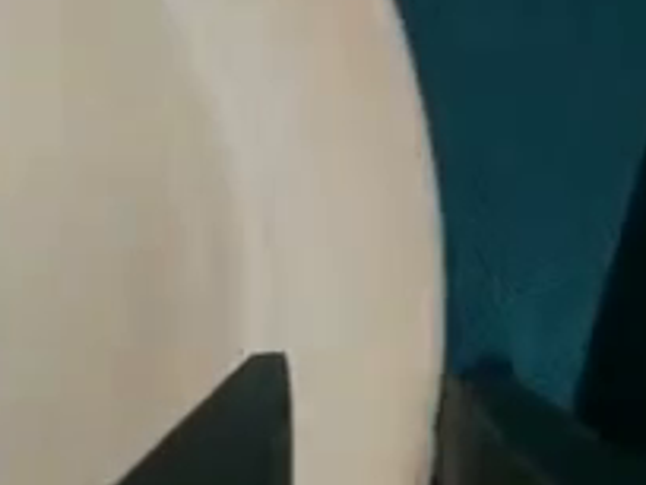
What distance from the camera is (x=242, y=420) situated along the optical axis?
0.087m

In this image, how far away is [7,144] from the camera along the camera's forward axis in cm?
16.3

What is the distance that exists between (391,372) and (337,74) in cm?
4.3

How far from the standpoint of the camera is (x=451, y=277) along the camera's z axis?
0.548ft

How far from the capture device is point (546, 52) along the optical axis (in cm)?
17.3

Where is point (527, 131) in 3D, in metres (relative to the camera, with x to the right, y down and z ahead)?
(0.033, -0.018, 0.171)

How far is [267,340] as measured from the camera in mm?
155

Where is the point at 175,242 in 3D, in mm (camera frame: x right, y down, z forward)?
(-23, 0, 162)

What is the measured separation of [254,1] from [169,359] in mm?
56

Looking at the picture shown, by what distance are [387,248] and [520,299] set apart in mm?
36

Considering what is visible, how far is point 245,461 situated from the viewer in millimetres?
78

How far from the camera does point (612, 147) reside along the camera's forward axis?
0.560 ft

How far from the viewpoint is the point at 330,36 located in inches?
5.72

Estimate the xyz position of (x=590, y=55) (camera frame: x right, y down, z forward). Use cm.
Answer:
(4.4, -3.1, 17.3)

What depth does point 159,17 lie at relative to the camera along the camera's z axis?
0.535 ft

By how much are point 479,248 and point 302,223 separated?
0.106 feet
